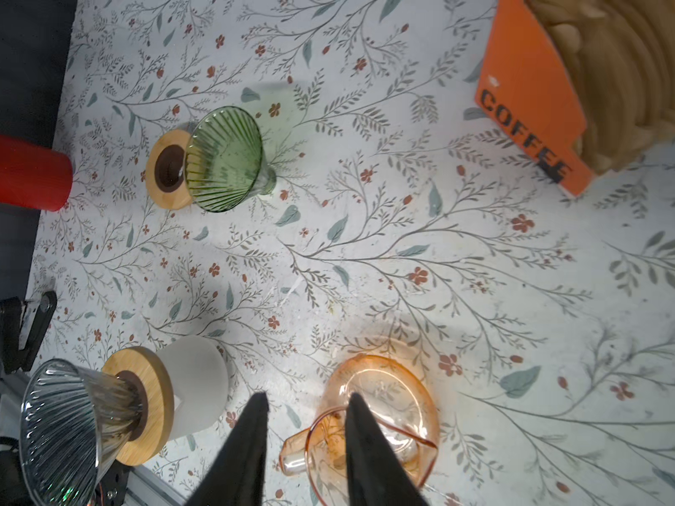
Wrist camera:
straight-line distance the coffee filters near (625, 87) to the surface at (194, 96) ... 0.434 meters
direct distance the surface at (398, 197)–the surface at (143, 337) ... 0.389 meters
the surface at (143, 337) distance from lens ... 0.385 meters
point-to-point distance the surface at (178, 125)–the surface at (349, 139) ... 0.263 meters
camera range to the coffee filters near (625, 87) ... 0.177 meters
depth to the surface at (339, 214) ... 0.301 meters
